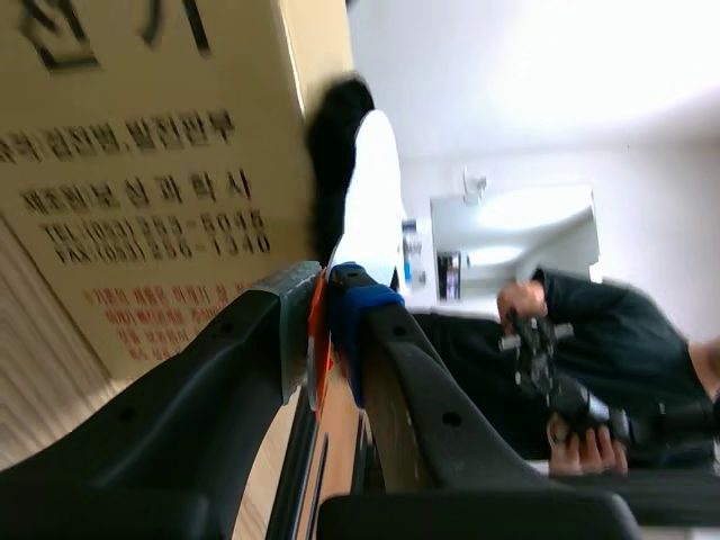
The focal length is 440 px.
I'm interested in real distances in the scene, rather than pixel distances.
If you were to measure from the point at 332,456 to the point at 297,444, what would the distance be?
0.12m

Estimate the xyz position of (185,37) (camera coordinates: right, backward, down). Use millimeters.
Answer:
(-41, -98, -52)

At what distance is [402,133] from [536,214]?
1.03 meters

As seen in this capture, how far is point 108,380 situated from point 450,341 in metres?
0.92

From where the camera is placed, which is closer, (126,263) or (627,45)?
(126,263)

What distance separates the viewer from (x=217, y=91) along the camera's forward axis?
0.10 meters

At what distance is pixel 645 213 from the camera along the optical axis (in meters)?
2.33

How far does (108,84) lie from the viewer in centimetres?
10.7

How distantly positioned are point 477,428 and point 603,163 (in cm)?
270.3

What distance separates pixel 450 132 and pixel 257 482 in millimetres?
2083

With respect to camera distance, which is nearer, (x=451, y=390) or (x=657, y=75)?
(x=451, y=390)

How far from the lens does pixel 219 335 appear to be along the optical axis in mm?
81

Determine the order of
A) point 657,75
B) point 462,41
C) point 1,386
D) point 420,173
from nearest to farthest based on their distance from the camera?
point 1,386
point 462,41
point 657,75
point 420,173

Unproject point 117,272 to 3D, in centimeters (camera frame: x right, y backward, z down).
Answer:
(-8.2, -14.3, 0.2)

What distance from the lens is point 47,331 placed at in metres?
0.15

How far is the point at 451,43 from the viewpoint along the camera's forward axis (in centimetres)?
151.3

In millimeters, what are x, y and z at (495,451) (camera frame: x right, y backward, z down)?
(18, -60, 25)

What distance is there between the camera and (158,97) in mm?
107

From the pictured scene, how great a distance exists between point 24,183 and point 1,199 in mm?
11

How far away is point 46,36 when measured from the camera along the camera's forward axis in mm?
101

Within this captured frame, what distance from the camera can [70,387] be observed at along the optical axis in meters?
0.16

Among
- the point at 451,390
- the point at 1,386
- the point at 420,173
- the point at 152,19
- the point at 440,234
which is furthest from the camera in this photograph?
the point at 440,234

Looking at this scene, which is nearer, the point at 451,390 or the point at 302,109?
the point at 451,390
